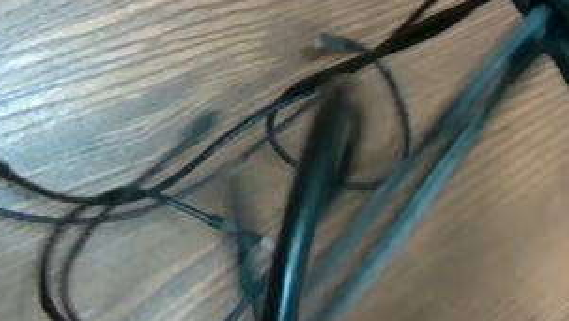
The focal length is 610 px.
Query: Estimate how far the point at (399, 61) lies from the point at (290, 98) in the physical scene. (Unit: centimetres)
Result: 10.1 centimetres
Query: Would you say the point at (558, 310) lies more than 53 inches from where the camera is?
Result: no
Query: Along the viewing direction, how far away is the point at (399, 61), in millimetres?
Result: 487 millimetres
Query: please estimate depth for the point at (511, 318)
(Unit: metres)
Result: 0.523 metres
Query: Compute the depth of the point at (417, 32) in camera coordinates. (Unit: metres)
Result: 0.496 metres
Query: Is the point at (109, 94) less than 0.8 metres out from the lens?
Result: yes
